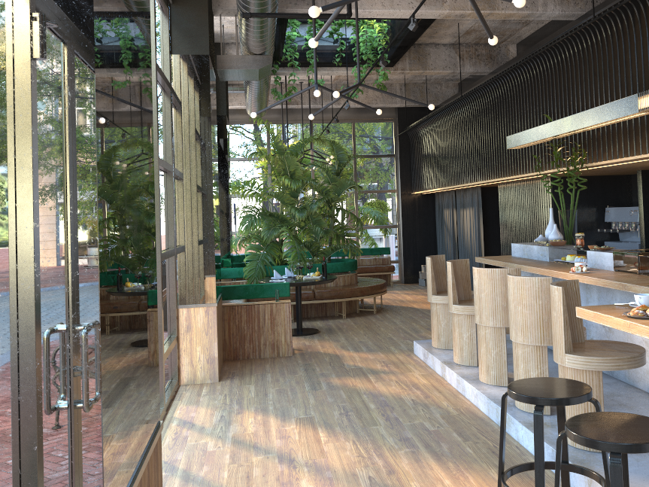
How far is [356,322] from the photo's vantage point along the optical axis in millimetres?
10084

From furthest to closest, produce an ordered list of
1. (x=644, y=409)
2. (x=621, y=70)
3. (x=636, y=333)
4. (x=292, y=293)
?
(x=292, y=293) → (x=621, y=70) → (x=644, y=409) → (x=636, y=333)

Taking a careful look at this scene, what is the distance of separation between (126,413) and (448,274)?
461 cm

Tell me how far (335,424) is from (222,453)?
3.03 feet

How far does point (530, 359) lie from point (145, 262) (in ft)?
10.3

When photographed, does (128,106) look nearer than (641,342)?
Yes

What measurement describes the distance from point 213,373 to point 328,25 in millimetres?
4119

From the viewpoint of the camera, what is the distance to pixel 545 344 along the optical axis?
4656 mm

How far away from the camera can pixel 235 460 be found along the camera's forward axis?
4.63 m

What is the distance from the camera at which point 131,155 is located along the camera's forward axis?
2.32 meters

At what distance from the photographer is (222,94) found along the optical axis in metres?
10.6

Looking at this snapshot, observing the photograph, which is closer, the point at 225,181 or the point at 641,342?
the point at 641,342

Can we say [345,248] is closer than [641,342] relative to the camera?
No

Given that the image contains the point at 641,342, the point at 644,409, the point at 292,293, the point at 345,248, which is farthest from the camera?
the point at 345,248

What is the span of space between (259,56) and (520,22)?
4463 millimetres

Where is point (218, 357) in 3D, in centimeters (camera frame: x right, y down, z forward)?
(-105, 113, 688)

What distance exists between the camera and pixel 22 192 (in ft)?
5.93

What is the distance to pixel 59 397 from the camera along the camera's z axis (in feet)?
6.02

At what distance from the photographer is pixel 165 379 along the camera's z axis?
6255 millimetres

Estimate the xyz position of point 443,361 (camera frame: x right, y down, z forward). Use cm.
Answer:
(116, 114, 655)

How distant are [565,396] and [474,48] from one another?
8941 mm

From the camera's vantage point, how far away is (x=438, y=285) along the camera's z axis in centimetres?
744

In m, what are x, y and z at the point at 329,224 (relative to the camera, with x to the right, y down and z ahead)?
(0.08, -0.34, 12.00)
